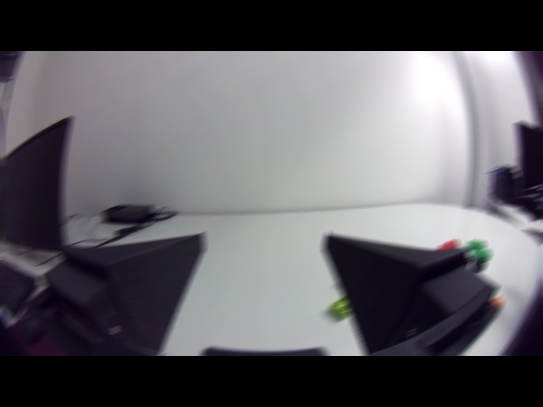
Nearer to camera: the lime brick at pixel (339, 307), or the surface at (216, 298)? lime brick at pixel (339, 307)
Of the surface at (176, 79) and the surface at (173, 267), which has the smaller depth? surface at (173, 267)
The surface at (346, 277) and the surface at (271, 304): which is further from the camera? surface at (271, 304)
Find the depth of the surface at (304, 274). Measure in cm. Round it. 37
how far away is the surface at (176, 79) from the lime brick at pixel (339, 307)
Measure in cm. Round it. 94
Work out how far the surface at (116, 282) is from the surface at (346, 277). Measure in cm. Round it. 10
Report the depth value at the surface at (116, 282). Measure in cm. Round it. 4
